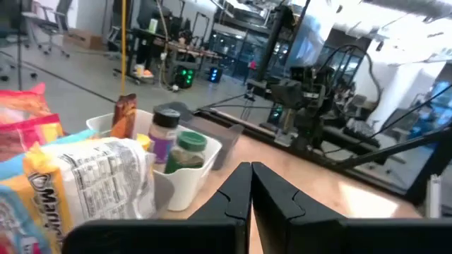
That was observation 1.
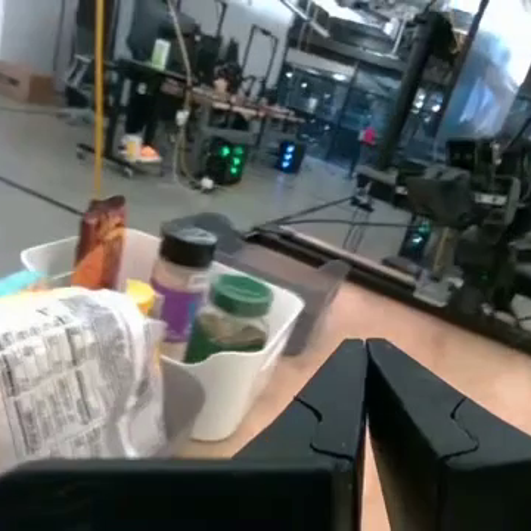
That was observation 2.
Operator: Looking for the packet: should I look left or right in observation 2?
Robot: Left.
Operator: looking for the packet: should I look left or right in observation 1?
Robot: Left.
